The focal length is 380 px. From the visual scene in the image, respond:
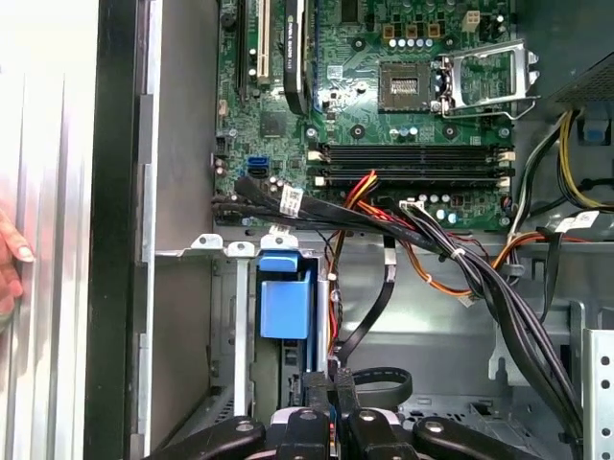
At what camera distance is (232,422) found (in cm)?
10.5

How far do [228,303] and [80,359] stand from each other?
15.1 centimetres

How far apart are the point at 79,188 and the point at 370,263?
10.84 inches

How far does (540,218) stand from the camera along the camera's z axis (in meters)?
0.311

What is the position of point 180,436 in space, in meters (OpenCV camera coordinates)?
(-0.079, 0.129, 0.240)

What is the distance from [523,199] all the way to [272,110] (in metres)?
0.215

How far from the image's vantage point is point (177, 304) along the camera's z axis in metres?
0.252

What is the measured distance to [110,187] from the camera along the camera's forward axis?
6.53 inches

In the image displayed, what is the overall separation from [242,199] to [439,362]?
0.216 m

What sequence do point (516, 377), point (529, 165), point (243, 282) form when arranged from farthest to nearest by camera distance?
point (529, 165), point (516, 377), point (243, 282)

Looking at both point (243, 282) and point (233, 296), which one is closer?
point (243, 282)

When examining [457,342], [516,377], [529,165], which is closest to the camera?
[516,377]

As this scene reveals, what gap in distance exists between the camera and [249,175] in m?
0.314

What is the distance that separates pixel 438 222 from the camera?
0.307 metres

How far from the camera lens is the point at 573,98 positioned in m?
0.267

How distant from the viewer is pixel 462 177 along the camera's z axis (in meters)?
0.300

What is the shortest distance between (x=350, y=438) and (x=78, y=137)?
366mm

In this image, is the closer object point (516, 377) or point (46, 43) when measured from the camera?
point (516, 377)

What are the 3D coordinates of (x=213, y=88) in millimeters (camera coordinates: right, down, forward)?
(-77, -122, 318)

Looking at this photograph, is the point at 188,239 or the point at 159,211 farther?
the point at 188,239

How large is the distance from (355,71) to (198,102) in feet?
0.434

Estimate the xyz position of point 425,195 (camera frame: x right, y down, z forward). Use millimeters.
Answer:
(95, -31, 299)

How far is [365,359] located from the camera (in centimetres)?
32.5
